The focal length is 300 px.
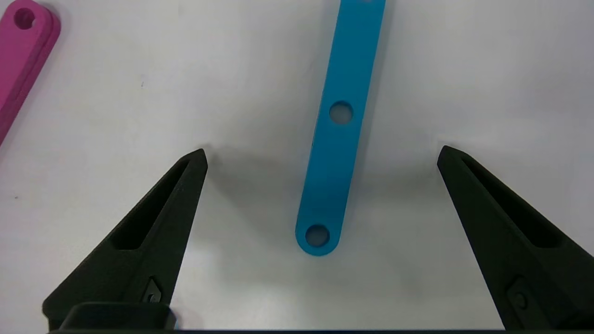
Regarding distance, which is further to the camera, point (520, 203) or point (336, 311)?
point (336, 311)

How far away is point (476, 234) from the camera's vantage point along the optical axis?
9.8 centimetres

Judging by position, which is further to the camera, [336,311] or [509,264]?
[336,311]

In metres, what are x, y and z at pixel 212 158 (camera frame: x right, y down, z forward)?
(-0.038, -0.006, 0.134)

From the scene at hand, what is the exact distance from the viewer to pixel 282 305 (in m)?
0.132

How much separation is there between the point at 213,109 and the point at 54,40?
77 mm

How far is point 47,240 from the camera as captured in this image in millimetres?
136

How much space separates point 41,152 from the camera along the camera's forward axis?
0.445 ft

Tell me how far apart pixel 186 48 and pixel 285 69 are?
4.5cm

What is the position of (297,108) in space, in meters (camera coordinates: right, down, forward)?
(-0.001, -0.027, 0.133)

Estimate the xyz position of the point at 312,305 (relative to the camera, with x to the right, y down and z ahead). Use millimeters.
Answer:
(6, 59, 132)

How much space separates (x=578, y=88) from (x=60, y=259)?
241 mm

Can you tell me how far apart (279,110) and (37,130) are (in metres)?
0.110

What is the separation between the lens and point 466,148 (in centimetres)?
13.1

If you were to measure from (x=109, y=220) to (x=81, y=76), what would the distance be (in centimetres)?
6.6

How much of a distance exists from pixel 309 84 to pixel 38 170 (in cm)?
12.8

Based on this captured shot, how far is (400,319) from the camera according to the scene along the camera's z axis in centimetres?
13.1

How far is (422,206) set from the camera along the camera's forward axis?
13.1cm

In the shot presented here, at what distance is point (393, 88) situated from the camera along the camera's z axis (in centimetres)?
13.2

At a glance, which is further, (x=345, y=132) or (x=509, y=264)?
(x=345, y=132)

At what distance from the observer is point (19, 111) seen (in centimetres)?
13.6
